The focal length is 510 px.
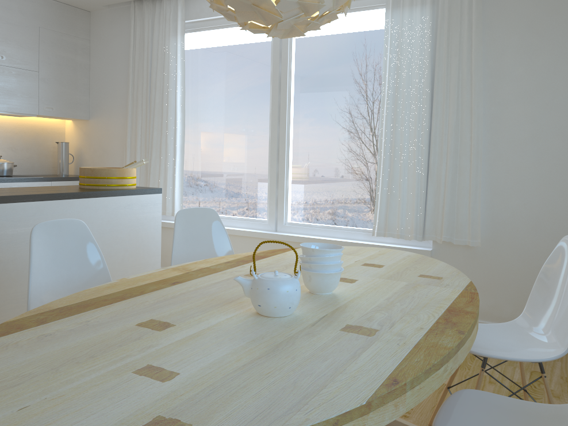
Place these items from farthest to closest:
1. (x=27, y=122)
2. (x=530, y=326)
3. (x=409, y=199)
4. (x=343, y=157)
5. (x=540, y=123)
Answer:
(x=27, y=122) > (x=343, y=157) > (x=409, y=199) > (x=540, y=123) > (x=530, y=326)

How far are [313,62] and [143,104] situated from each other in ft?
5.90

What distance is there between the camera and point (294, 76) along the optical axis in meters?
4.30

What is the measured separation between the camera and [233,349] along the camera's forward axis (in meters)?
1.21

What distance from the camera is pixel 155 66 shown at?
15.9 feet

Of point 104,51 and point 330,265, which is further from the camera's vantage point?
point 104,51

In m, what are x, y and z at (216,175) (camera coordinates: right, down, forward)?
(-0.64, -0.35, 4.78)

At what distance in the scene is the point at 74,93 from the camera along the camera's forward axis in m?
5.24

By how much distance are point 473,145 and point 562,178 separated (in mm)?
591

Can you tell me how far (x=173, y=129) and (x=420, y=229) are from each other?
2.51 meters

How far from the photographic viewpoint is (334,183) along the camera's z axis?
4.19 metres

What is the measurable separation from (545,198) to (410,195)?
0.88 m

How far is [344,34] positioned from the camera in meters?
4.05

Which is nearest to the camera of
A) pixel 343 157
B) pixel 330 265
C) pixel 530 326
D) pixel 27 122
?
pixel 330 265

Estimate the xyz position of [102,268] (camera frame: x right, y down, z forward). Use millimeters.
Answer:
(-799, 241, 2257)

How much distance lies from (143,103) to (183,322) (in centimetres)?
395

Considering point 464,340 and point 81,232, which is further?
point 81,232

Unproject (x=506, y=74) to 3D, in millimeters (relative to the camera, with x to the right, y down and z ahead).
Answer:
(1515, -944, 3411)

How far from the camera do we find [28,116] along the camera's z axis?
4964 millimetres

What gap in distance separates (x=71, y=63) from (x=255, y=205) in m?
2.51

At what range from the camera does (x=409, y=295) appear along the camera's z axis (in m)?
1.74

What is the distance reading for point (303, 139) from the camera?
4306 mm

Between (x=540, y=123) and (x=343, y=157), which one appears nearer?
(x=540, y=123)
